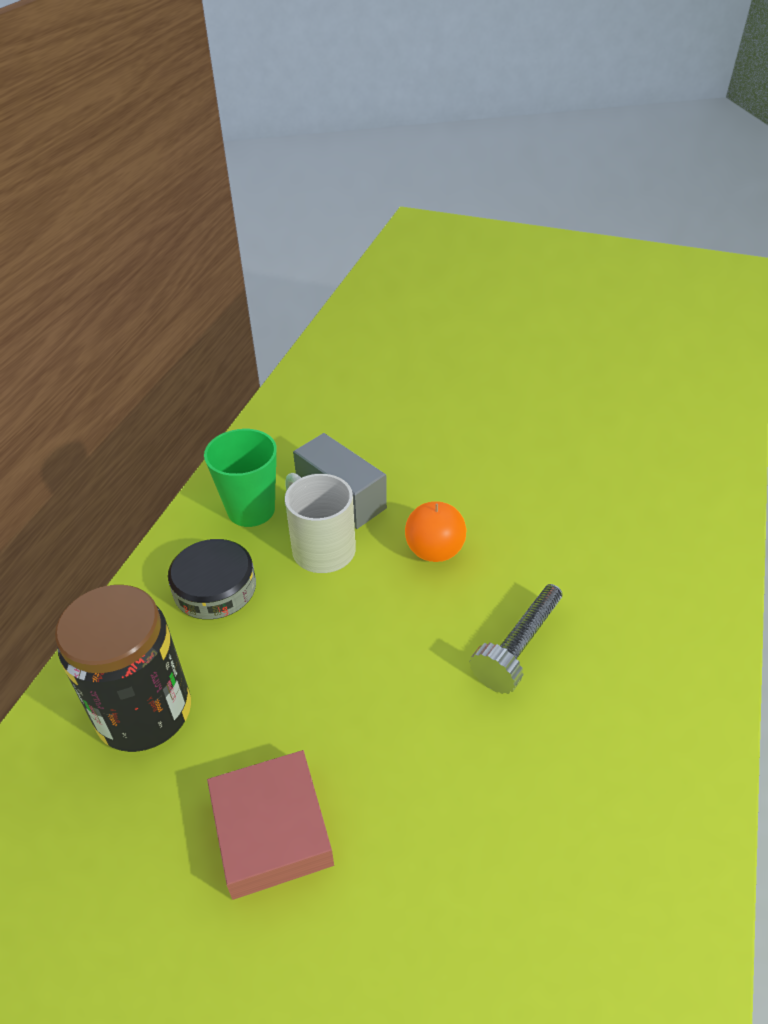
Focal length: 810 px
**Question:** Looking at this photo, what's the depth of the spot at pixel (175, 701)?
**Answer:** 69.0 cm

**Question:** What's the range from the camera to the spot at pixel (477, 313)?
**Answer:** 120.7 cm

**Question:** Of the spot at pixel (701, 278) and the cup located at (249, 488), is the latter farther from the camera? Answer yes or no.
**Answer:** no

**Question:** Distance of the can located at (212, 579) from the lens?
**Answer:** 79.7 cm

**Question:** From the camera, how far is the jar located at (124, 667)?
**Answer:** 62.4 cm

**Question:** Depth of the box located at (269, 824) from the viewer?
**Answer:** 62.4 cm

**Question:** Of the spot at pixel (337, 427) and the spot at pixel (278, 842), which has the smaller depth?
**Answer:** the spot at pixel (278, 842)

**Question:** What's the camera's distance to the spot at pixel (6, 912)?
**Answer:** 61.1 cm

